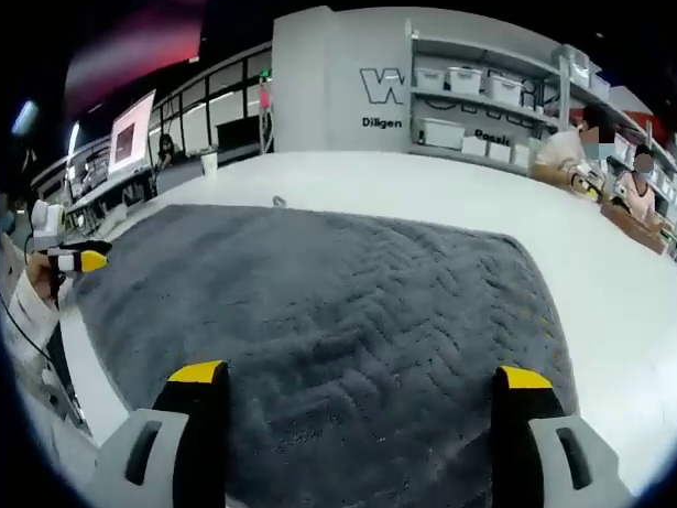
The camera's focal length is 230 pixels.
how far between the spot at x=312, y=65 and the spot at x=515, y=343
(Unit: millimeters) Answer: Straight line: 3122 millimeters.
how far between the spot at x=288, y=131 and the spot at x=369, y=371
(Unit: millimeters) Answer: Straight line: 3017 millimeters.
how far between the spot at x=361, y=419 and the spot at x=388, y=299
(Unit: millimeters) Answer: Straight line: 97 millimeters.
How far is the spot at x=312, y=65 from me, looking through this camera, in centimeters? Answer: Somewhere near 212.2 centimeters.
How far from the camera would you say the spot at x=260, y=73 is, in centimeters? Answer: The depth is 285.0 centimeters.
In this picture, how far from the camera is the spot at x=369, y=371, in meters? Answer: Around 0.123 meters.
